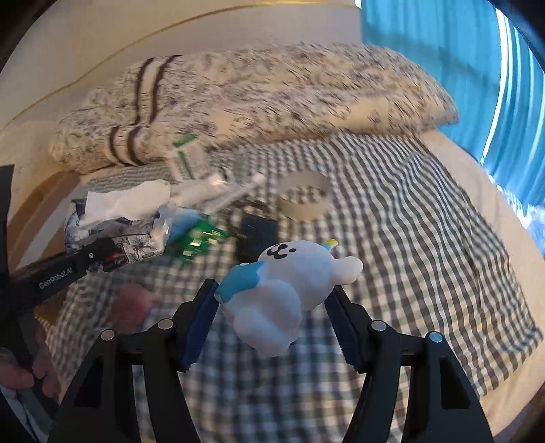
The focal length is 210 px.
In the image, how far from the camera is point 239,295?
90mm

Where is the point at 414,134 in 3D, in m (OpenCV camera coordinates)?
(0.378, -0.251, 0.424)

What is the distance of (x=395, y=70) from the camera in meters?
0.476

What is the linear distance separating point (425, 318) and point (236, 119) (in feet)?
1.748

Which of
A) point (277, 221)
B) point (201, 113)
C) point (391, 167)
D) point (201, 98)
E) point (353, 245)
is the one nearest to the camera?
point (353, 245)

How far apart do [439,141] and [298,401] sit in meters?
0.667

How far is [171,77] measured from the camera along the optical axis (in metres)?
0.604

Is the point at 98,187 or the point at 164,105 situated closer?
the point at 98,187

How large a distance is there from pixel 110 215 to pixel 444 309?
0.367 m

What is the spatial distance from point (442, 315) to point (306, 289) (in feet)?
0.656

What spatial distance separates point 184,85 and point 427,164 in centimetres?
83.1

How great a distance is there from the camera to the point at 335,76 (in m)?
0.506

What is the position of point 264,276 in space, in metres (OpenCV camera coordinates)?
(-0.004, 0.021, 0.093)

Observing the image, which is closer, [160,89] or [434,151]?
[434,151]

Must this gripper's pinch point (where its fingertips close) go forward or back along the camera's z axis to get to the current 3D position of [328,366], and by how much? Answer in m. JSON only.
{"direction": "forward", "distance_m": 0.031}

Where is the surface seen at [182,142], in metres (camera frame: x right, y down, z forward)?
(-0.184, -0.178, 0.379)

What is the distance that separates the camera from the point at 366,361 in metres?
0.058

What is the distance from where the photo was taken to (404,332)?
6.55 inches

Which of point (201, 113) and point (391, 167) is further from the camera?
point (201, 113)

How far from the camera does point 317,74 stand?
1.728 ft

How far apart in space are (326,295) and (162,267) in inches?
9.85

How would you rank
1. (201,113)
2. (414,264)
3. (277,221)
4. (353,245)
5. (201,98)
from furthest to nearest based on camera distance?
1. (201,98)
2. (201,113)
3. (277,221)
4. (353,245)
5. (414,264)

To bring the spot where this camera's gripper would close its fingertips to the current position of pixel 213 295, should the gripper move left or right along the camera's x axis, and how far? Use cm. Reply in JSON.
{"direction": "left", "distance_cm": 3.1}

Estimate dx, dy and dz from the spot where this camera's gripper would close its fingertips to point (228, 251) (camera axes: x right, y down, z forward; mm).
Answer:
(-59, -6, 147)

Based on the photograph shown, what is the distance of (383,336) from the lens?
0.208 feet

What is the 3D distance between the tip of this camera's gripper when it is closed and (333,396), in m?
0.126

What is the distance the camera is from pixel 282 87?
0.542 metres
